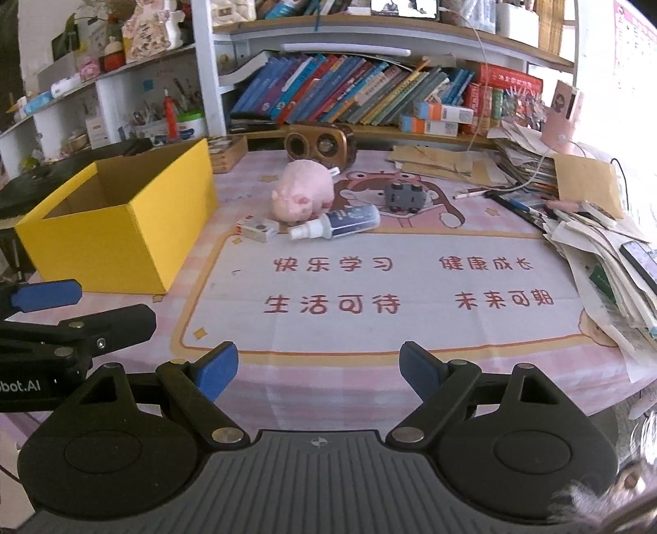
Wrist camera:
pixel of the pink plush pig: <304, 195>
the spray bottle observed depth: 0.367 metres
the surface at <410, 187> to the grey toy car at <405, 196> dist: 0.015 metres
